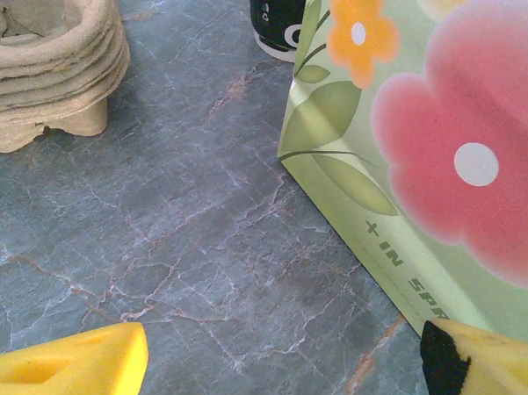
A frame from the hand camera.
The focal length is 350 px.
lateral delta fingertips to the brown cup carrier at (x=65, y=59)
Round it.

9 centimeters left, more or less.

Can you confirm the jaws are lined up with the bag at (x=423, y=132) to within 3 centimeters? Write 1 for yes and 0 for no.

0

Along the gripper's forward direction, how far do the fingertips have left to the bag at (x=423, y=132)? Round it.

Roughly 4 centimeters.

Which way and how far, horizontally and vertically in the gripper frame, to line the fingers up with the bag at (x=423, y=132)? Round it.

It's 4 centimeters right and 5 centimeters up.

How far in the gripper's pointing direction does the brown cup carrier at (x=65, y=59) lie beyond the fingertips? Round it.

Approx. 8 centimeters.

